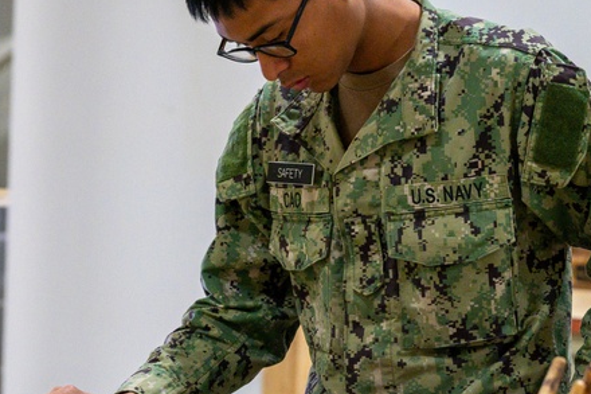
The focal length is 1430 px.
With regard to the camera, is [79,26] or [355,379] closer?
[355,379]

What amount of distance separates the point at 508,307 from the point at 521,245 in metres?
0.09

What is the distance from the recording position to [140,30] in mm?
4201

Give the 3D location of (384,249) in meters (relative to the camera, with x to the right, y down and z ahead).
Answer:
(0.12, 0.07, 1.93)

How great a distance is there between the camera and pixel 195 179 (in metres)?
4.16

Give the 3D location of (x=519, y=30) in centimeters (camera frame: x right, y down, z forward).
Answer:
(31, -23, 195)

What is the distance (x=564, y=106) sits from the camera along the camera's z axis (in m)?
1.85

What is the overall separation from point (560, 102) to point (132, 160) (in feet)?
8.17

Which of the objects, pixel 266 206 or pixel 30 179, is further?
pixel 30 179

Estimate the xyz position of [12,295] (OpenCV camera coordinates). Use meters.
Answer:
(-0.83, 0.29, 4.33)

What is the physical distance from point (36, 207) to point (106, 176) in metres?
0.24

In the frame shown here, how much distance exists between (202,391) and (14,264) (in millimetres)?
2448

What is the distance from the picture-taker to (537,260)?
1924mm

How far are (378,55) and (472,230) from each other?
28cm

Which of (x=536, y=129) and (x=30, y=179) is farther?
(x=30, y=179)

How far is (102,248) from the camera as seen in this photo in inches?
167

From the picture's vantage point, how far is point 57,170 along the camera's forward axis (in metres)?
4.27

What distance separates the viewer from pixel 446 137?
6.27 ft

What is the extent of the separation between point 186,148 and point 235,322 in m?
2.15

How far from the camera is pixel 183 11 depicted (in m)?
4.15

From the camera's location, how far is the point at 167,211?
418cm
